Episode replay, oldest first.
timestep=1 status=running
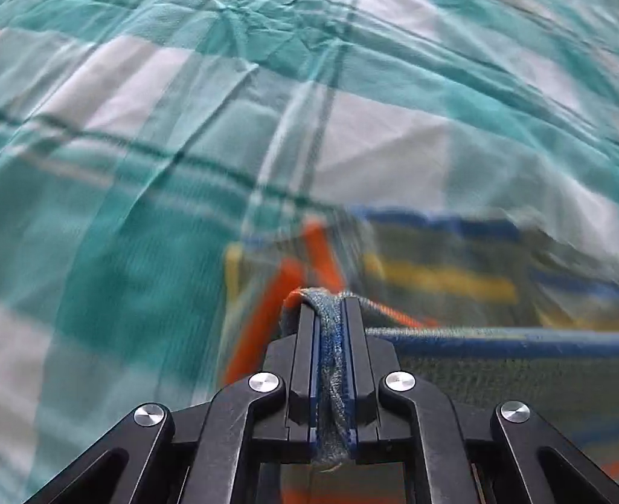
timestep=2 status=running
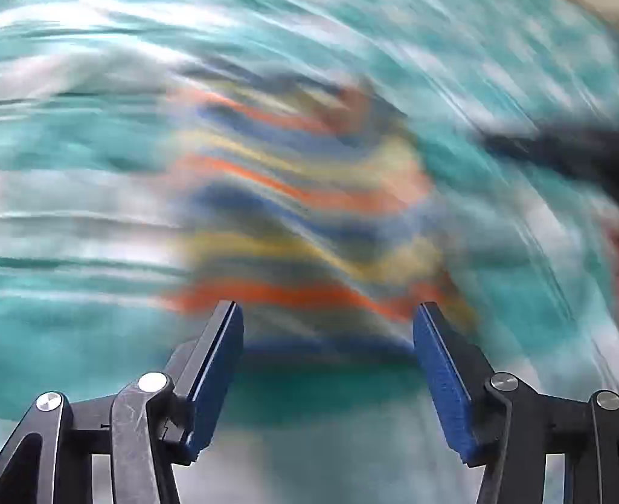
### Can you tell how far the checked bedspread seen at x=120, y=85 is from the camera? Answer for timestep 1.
about 7.4 in

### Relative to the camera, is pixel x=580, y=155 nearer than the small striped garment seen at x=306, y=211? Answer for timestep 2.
yes

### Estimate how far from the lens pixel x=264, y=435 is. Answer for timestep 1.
about 2.7 in

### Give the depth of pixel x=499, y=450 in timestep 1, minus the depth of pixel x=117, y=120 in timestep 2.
-8.3 in

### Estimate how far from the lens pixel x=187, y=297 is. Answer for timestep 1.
about 5.9 in

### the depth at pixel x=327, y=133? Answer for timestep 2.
about 12.1 in

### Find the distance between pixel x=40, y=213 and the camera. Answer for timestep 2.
about 8.3 in

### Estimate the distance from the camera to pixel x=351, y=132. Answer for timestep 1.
about 8.0 in

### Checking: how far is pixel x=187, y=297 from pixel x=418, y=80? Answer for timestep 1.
about 8.1 in

